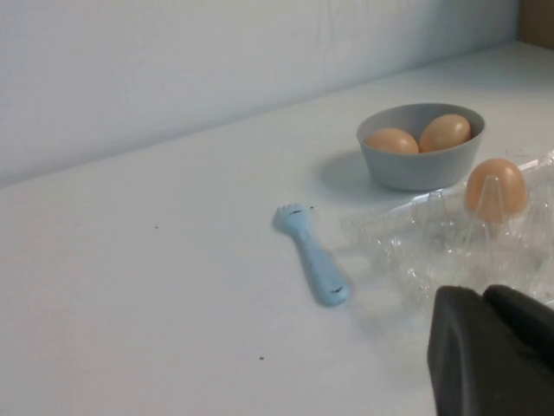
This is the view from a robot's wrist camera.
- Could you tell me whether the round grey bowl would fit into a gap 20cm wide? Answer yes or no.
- Yes.
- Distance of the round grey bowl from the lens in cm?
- Roughly 50cm.
